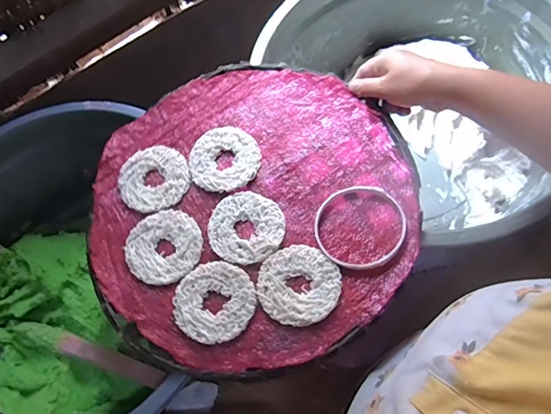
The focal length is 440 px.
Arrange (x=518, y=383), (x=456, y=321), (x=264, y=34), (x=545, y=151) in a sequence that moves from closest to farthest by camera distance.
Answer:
(x=518, y=383) < (x=456, y=321) < (x=545, y=151) < (x=264, y=34)

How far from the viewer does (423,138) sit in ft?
2.211

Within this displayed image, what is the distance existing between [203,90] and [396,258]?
0.299 metres

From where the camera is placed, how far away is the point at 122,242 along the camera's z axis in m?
0.484

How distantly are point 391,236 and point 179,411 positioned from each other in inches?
13.78

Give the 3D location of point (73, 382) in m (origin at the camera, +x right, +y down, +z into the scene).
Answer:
(-0.251, 0.218, 0.551)

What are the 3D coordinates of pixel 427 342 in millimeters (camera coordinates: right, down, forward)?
(116, 103, 338)

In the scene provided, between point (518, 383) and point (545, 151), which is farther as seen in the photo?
point (545, 151)

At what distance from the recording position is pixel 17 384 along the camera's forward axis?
1.826 feet

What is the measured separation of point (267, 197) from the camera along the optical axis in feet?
1.581

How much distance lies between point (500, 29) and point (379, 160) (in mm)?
320

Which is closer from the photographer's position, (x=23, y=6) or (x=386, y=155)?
(x=386, y=155)

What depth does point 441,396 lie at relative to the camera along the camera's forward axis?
292 mm

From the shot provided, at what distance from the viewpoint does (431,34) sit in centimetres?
68.1

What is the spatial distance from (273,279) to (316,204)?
94 mm

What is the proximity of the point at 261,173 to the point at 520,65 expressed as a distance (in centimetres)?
41.4

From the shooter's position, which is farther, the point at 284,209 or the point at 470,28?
the point at 470,28

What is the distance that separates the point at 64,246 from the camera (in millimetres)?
641

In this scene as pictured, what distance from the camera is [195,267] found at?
0.461 metres

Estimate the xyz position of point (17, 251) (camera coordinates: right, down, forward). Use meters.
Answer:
(-0.368, 0.063, 0.631)

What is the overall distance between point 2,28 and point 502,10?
736mm

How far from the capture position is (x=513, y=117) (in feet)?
1.322

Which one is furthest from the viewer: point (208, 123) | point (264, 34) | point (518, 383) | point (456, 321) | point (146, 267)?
point (264, 34)
